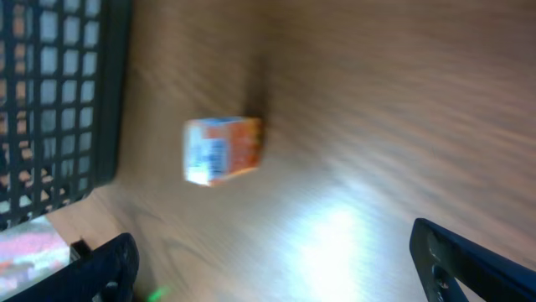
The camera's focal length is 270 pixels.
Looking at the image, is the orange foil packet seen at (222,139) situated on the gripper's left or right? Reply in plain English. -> Relative to my fingers, the orange foil packet seen at (222,139) is on my left.
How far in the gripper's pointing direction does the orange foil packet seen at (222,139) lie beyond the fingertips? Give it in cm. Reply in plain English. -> The orange foil packet seen at (222,139) lies ahead of the gripper tips, along the gripper axis, by 14.1 centimetres.
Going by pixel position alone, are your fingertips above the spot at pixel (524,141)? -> No.
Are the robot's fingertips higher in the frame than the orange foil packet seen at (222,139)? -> No.
